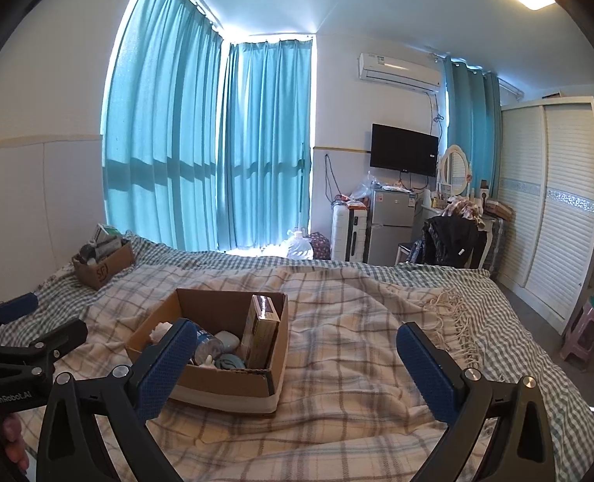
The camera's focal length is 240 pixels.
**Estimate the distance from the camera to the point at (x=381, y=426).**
0.8 feet

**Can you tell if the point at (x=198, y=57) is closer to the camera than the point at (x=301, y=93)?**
yes

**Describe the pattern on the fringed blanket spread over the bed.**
The blanket has a plaid pattern of crossing stripes.

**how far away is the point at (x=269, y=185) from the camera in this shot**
8.1 feet

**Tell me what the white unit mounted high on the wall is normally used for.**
It is an air conditioner, normally used to cool the air in a room.

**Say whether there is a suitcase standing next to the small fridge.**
Yes, a light-coloured suitcase is standing beside the small fridge.

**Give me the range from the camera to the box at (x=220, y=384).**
0.8 feet

